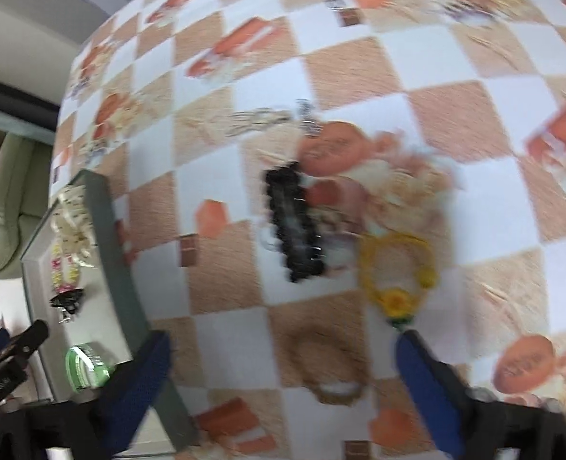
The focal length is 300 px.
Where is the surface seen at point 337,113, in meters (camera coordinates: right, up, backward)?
(0.040, 0.086, -0.203)

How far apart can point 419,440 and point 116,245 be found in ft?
1.010

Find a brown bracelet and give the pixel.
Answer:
(331, 369)

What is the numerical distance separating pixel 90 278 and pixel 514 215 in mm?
390

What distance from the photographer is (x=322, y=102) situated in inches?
8.18

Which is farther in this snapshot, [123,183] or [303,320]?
[123,183]

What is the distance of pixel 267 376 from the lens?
0.641ft

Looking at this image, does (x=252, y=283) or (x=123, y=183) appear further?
(x=123, y=183)

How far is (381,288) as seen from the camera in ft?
0.580

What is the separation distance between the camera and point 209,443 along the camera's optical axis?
20.4 centimetres

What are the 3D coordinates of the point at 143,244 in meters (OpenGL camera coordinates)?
(-0.130, -0.012, -0.253)

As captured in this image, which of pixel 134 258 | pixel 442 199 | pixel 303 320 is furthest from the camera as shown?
pixel 134 258

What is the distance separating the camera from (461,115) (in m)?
0.170

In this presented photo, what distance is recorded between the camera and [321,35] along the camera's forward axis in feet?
0.710

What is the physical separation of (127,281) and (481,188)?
0.298 metres

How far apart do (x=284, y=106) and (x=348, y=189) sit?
86 millimetres

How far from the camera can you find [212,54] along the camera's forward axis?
25.7 cm

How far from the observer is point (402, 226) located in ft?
0.583
